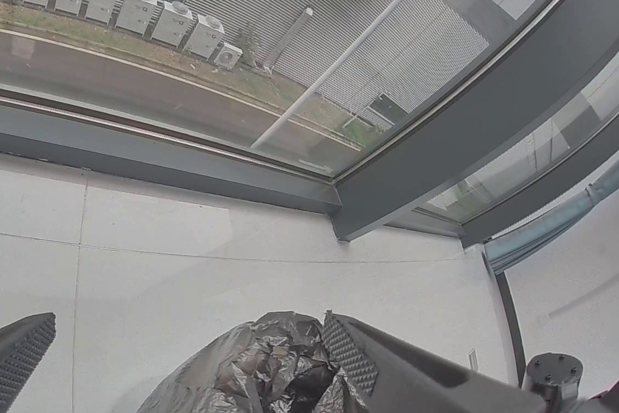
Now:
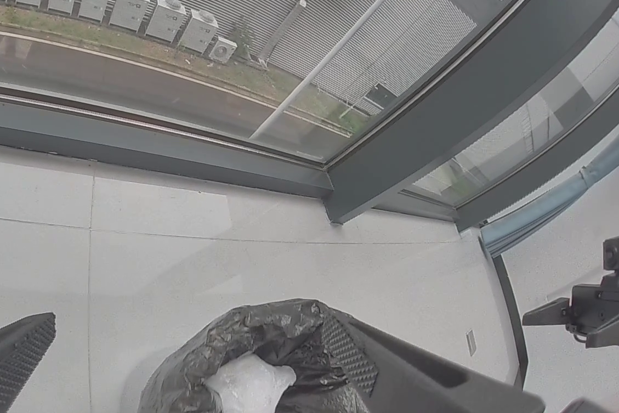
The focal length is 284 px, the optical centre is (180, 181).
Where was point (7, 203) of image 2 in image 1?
out of view
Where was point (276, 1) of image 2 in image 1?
[284, 7]
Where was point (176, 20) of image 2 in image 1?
[182, 24]
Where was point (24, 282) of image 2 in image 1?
[10, 296]
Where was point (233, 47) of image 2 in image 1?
[238, 53]
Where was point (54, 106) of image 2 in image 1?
[50, 111]
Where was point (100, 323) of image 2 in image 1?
[90, 343]
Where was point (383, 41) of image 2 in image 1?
[393, 52]
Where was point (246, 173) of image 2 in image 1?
[248, 186]
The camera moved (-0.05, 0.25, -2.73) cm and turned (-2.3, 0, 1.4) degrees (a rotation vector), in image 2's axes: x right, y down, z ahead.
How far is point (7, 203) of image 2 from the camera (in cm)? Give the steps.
Match in image 1: out of view, so can't triangulate
Estimated depth ≈ 42.5 cm
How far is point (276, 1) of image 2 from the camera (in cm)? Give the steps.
Match in image 1: (284, 7)
Lens distortion: too large to triangulate
Estimated depth ≈ 39.4 cm
